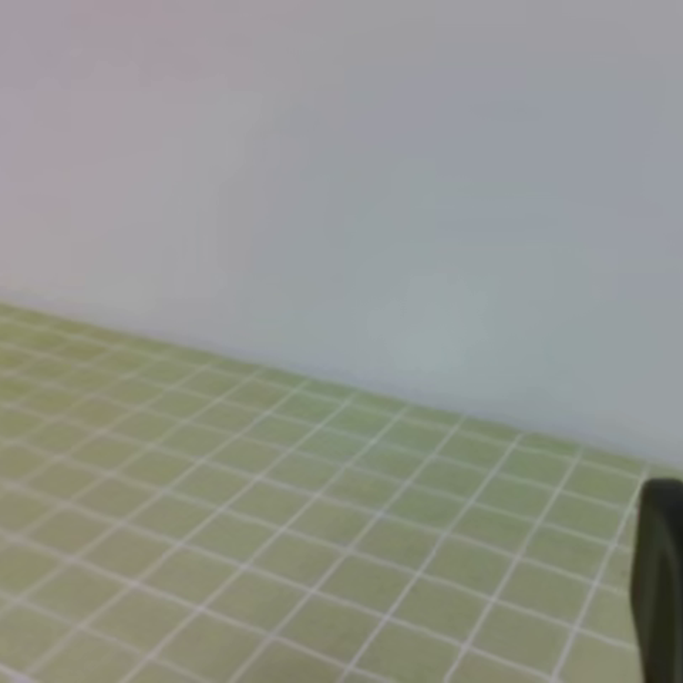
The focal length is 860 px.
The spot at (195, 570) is 0 mm above the countertop.
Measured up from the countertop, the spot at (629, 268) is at 137 mm.
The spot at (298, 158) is 180 mm above the countertop.
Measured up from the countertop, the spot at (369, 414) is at 0 mm.
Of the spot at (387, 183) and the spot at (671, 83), the spot at (387, 183) is lower.
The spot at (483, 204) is 166 mm above the countertop.
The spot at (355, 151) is 191 mm above the countertop.
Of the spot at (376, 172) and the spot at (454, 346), the spot at (376, 172) is higher.
